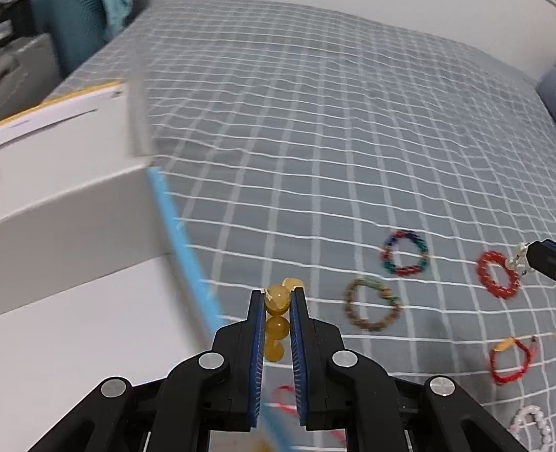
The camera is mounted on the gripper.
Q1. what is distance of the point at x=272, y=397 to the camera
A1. approx. 23.5 centimetres

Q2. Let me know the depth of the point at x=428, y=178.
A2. approx. 45.2 centimetres

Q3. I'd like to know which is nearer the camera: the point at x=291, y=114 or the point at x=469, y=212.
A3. the point at x=469, y=212

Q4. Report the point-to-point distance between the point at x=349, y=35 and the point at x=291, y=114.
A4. approx. 49.9 centimetres

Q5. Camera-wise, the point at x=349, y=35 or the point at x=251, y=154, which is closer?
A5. the point at x=251, y=154

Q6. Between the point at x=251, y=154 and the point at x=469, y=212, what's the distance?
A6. approx. 33.9 centimetres

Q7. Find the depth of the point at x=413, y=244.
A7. approx. 35.8 centimetres

